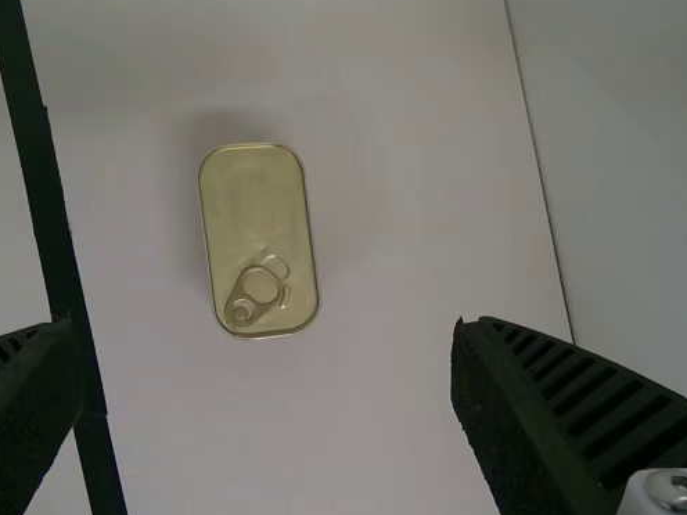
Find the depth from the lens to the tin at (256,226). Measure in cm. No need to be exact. 28 cm
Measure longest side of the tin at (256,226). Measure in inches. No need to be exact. 4 in
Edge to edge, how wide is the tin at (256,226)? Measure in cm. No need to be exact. 5 cm
